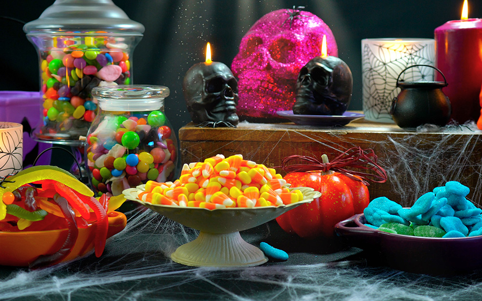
- How wide is the candle with web print at <389, 70>, so I know how far to open the claw?
- 0.114 m.
- Can you tell how far the black skull candle at <211, 94> is from the camera?
- 1.116 m.
- Before I do anything, I need to know how wide the black skull candle at <211, 94> is.
- 0.073 m.
- How wide is the glass candy jar at <129, 139> from the gripper's point of view?
- 0.120 m.
- The black skull candle at <211, 94>: how long?
- 0.114 m.
